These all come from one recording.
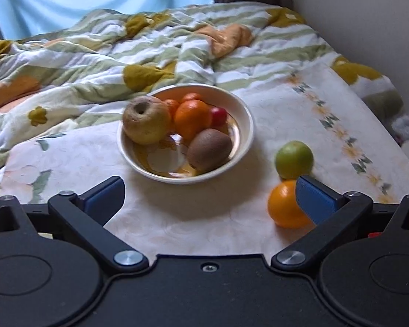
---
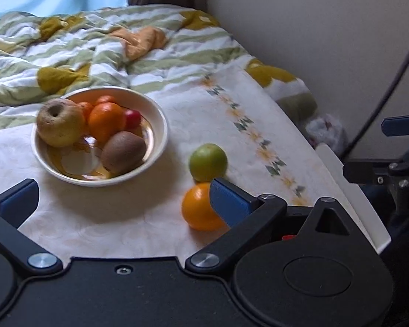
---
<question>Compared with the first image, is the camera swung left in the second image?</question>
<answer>no</answer>
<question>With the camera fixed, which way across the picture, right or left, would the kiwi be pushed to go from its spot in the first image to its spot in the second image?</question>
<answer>left</answer>
